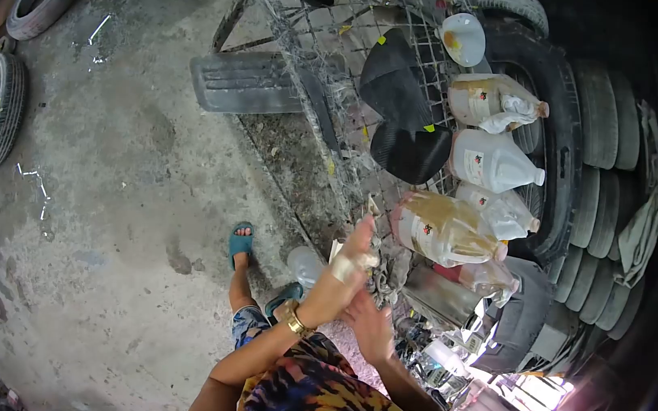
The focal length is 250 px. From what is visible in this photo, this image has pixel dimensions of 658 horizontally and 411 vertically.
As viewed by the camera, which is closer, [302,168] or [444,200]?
[444,200]

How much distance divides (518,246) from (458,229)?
1.39 m

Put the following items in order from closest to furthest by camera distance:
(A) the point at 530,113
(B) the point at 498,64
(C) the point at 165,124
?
(A) the point at 530,113, (C) the point at 165,124, (B) the point at 498,64

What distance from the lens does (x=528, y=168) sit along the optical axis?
0.45m

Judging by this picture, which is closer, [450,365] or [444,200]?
[444,200]

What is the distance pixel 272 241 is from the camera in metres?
1.24

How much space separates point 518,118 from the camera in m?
0.42

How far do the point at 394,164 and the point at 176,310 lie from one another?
4.097 ft

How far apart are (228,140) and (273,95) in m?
0.32

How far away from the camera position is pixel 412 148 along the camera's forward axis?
584mm

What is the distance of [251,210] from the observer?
1169mm

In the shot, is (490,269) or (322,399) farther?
(490,269)

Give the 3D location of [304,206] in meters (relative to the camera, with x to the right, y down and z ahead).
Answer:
(-0.126, 0.006, 1.293)

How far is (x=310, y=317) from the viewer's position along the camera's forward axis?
0.32 metres

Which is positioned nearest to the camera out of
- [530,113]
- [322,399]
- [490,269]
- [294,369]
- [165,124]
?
[322,399]

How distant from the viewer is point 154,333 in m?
0.99

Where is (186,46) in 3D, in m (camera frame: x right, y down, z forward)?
(-0.625, -0.737, 0.822)

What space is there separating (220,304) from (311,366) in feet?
3.23

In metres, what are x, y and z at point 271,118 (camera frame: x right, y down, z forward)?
(-0.265, -0.412, 1.108)

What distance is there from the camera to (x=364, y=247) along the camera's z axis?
330 millimetres

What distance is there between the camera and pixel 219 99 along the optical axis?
80.1cm

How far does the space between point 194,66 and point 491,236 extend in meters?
1.07

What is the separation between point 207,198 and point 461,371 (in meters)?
1.35
